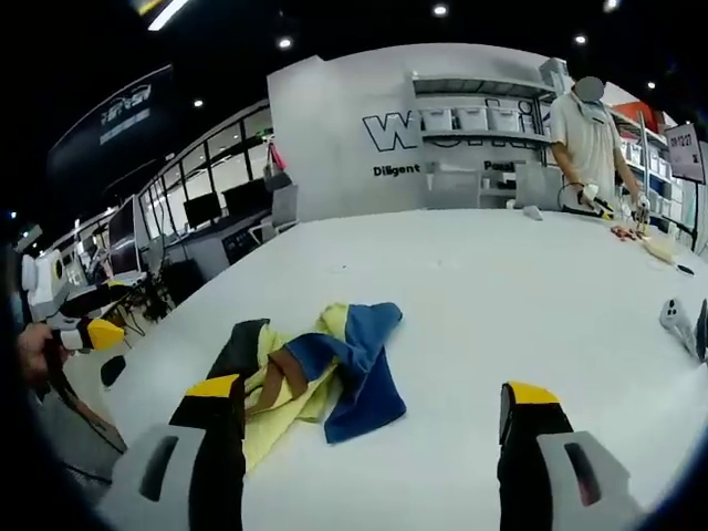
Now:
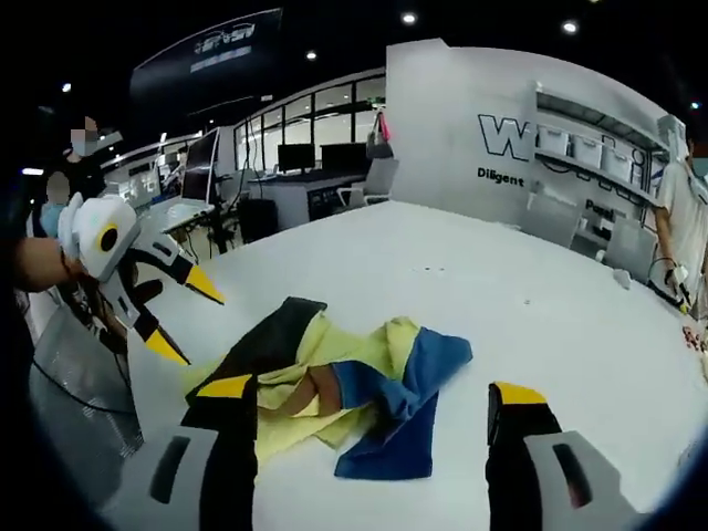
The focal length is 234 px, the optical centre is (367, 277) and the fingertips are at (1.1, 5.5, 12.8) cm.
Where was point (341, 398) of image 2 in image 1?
[303, 372]
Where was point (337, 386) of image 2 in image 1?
[296, 362]
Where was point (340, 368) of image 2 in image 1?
[293, 346]
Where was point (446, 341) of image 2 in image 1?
[374, 309]
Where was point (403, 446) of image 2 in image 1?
[372, 397]
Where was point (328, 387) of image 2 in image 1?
[289, 366]
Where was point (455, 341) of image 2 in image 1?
[382, 306]
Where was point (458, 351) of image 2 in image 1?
[388, 312]
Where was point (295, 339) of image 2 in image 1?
[253, 351]
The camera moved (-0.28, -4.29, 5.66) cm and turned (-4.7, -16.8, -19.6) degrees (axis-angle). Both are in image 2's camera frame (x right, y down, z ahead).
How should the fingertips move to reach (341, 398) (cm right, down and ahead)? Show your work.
Same point in image 1: (303, 372)
Lens distortion: too large to triangulate
Estimated depth ≈ 18.2 cm
Right of the camera ≈ -2.3 cm
Down from the camera ≈ 10.5 cm
From the fingertips = (right, down, depth) - fingertips = (-2.3, 10.5, 18.2) - (1.1, 5.5, 12.8) = (-3.4, 5.0, 5.4) cm
Between the fingers? no
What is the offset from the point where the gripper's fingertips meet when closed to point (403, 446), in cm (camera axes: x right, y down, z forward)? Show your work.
Same point in image 1: (372, 397)
Lens distortion: too large to triangulate
Estimated depth ≈ 17.7 cm
Right of the camera ≈ 3.3 cm
Down from the camera ≈ 16.0 cm
From the fingertips = (right, down, depth) - fingertips = (3.3, 16.0, 17.7) - (1.1, 5.5, 12.8) = (2.2, 10.5, 4.9) cm
Between the fingers? no
